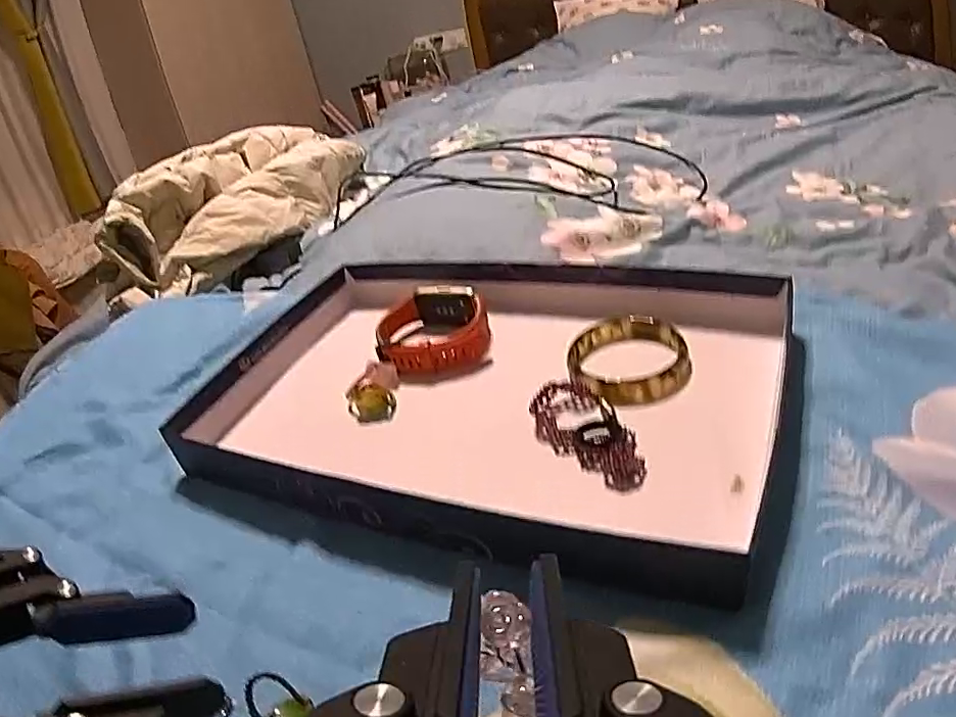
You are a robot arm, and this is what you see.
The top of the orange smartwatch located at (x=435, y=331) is 2.1 centimeters above the bed.
